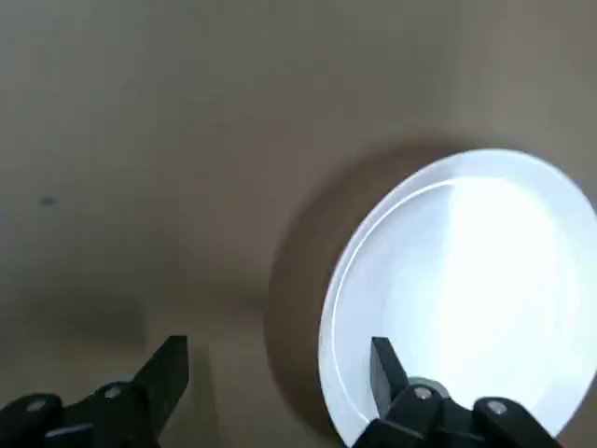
Q: The plate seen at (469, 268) - right of the hand or not?
A: yes
Q: Report the distance the plate lies ahead of the fingertips along the gripper's heading. Reply in plain English.
A: 2.2 inches ahead.
Q: Does the robot need to move its hand up or down, as its camera sees things, to point at the plate? Reply in plain English.
A: Up from the camera's view.
